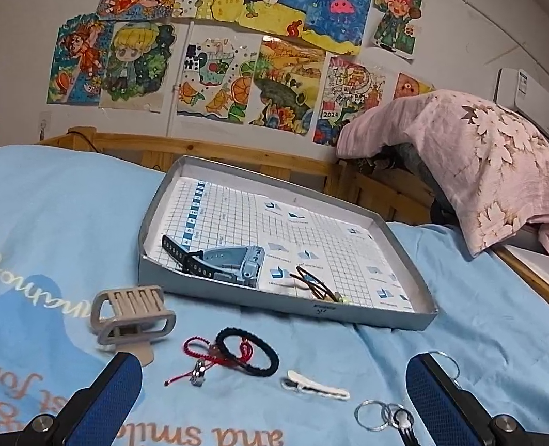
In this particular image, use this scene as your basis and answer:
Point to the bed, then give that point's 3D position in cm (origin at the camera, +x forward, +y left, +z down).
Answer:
[21,226], at (23.6, 24.2, -0.6)

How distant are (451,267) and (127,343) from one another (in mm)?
474

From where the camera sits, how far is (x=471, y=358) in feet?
0.909

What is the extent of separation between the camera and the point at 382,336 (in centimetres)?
31.8

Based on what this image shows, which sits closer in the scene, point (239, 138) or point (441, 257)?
point (441, 257)

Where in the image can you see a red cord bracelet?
(202, 360)

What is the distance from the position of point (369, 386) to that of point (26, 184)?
1.382 feet

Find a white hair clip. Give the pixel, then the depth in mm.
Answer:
[316, 387], 227 mm

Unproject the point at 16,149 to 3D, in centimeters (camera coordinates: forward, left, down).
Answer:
(35.4, 38.4, -12.6)

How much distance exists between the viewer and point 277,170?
1.222 m

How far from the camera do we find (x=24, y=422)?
10.9 centimetres

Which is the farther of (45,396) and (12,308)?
(12,308)

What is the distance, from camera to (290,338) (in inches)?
11.33

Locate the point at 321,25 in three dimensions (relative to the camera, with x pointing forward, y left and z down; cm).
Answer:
(108.9, -18.3, -79.9)

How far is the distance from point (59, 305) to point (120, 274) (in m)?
0.074

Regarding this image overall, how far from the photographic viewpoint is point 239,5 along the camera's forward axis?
1.008 meters

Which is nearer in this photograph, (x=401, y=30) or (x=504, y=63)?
(x=401, y=30)

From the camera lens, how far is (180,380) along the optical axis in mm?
206

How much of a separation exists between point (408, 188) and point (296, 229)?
61.0 centimetres

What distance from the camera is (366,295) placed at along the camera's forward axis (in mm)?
383

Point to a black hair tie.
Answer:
(249, 352)
